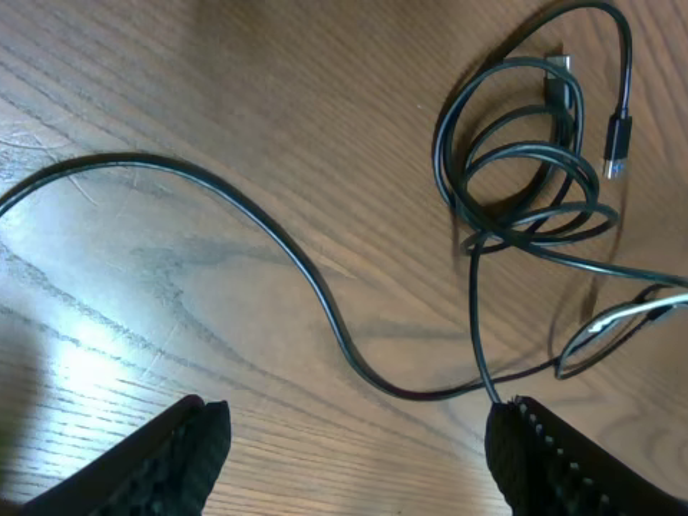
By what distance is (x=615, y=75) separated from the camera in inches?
11.08

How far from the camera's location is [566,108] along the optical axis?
0.270 meters

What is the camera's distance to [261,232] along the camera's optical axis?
0.237 meters

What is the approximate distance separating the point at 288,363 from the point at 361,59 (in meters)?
0.170

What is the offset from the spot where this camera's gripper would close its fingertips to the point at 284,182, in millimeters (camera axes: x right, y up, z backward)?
(-32, 71, -136)

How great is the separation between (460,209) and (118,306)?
0.191 metres

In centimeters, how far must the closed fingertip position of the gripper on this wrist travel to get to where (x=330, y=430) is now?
22.8

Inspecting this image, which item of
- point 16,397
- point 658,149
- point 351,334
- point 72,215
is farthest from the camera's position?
point 658,149

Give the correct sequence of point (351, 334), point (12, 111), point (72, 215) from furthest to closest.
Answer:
point (351, 334) > point (72, 215) > point (12, 111)

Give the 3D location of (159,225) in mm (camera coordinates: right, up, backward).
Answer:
(-84, 15, -217)

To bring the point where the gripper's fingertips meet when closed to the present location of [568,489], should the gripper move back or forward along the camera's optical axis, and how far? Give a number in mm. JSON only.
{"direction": "back", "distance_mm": 26}

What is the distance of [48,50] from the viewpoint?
0.581 feet

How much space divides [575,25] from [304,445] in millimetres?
303

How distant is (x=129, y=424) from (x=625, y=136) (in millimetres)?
347

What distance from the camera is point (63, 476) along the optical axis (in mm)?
249

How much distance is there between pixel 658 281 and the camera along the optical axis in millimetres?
379

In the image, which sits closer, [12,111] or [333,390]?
[12,111]

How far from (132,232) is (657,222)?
0.369 m

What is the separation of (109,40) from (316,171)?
0.333 ft

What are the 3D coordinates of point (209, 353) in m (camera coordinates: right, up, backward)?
(-0.072, -0.051, -0.253)

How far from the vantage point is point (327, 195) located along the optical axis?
242 millimetres

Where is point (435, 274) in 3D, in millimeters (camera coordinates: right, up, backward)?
(57, -10, -289)

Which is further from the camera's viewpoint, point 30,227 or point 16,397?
point 16,397

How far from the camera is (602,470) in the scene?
64 mm

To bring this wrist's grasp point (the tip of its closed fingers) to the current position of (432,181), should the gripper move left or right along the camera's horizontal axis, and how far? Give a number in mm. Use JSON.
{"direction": "right", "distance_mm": 47}

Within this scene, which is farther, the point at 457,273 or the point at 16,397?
the point at 457,273

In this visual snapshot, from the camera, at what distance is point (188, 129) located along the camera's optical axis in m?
0.205
